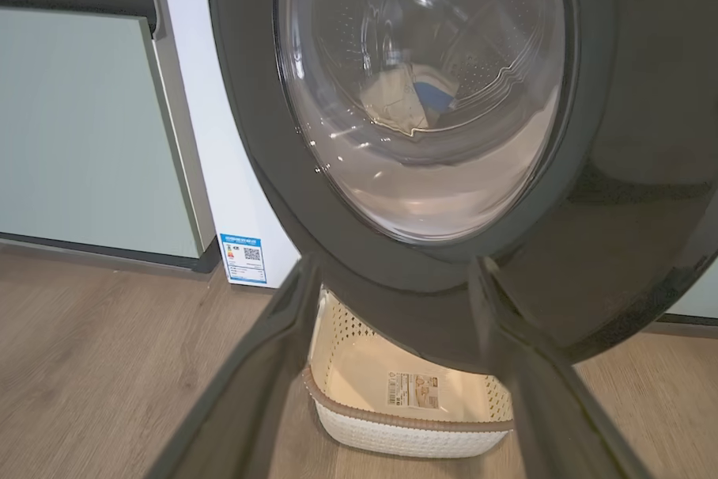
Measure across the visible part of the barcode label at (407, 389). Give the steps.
True size ≈ 7.8 cm
Edges: (387, 388), (438, 392)
Size in the image = sqrt((438 - 387)^2 + (392 - 388)^2) = 51 px
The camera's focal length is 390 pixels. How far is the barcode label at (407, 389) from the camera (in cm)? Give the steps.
Distance from the camera = focal length * true size / size in the image = 390 * 7.8 / 51 = 59.6 cm
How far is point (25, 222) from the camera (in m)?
0.63
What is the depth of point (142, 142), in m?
0.52
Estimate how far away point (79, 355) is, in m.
0.59
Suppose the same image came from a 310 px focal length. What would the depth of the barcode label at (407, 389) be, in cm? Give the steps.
Distance from the camera = focal length * true size / size in the image = 310 * 7.8 / 51 = 47.4 cm
